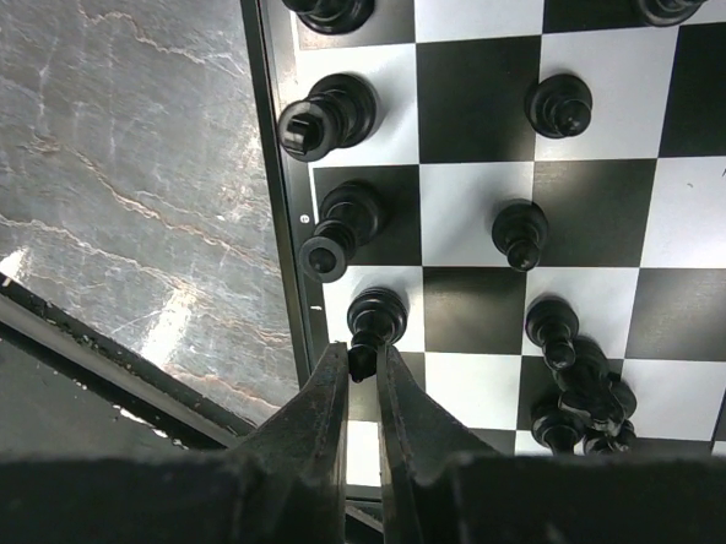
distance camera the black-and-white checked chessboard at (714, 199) 14.1 cm.
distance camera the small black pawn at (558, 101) 12.9 cm.
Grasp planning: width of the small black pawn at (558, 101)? 1.6 cm.
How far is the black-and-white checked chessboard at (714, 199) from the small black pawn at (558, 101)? 5.3 cm.
